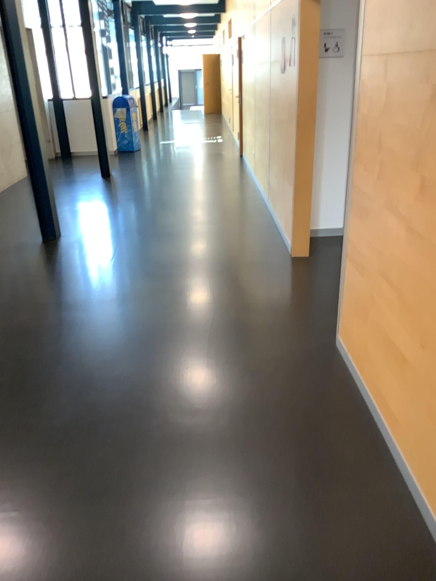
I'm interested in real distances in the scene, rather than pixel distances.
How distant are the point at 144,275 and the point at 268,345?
1.44 metres

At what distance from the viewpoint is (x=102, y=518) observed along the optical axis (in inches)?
73.3

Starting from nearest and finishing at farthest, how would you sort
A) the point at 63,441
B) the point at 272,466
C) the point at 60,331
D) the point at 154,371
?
1. the point at 272,466
2. the point at 63,441
3. the point at 154,371
4. the point at 60,331

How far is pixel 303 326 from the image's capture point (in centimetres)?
319

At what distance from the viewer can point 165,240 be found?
15.8 feet

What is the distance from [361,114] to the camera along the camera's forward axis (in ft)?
7.32

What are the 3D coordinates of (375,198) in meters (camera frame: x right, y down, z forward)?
(0.69, -0.40, 2.18)

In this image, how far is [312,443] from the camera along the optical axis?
86.3 inches

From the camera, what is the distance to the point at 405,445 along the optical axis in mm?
1942

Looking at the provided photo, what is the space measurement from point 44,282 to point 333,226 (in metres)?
2.67

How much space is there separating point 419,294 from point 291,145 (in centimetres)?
248

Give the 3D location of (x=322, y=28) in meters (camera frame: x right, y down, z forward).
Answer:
(0.86, -2.17, 4.09)

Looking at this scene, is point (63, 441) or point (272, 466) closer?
point (272, 466)

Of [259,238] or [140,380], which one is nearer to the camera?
[140,380]

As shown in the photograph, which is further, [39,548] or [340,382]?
[340,382]

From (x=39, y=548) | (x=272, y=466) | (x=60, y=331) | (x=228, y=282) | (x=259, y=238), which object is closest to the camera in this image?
(x=39, y=548)

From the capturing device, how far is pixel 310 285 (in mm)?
3784

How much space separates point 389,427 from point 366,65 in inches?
60.7

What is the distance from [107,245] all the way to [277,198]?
172 centimetres

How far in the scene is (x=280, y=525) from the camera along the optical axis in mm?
1810

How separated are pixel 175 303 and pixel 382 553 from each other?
219 cm

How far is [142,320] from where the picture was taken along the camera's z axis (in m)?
3.32

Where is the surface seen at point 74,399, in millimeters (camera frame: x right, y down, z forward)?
(-732, 556, 2547)
